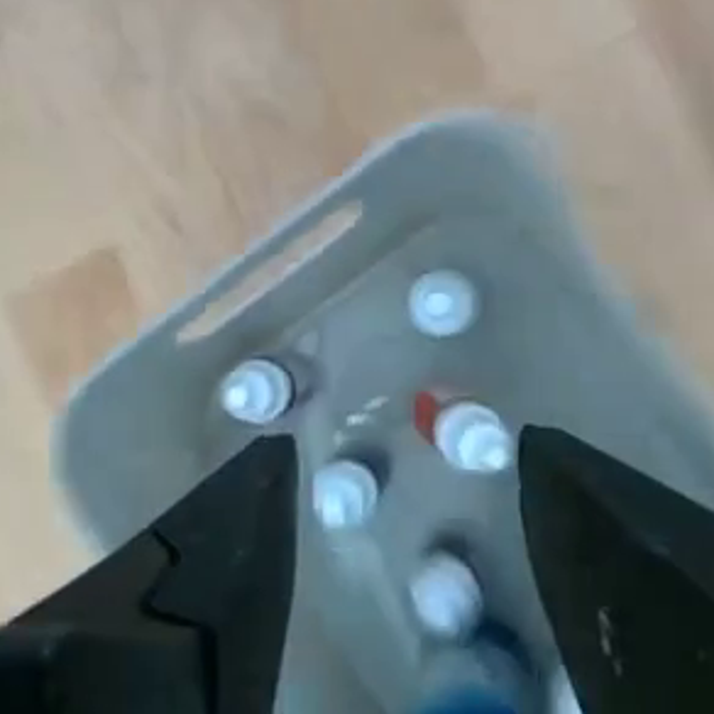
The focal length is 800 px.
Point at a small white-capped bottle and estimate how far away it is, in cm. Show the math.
Location: (255, 387)
Endpoints: (234, 416), (282, 367)
Size in pixels = sqrt((282 - 234)^2 + (416 - 367)^2) = 69 px
Real size ≈ 2.0 cm
Depth = focal length * real size / size in pixels = 800 * 2.0 / 69 = 23.2 cm
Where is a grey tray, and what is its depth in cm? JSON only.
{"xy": [563, 385], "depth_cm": 24.6}
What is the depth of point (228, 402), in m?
0.230
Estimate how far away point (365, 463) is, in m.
0.256
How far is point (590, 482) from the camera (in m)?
0.086
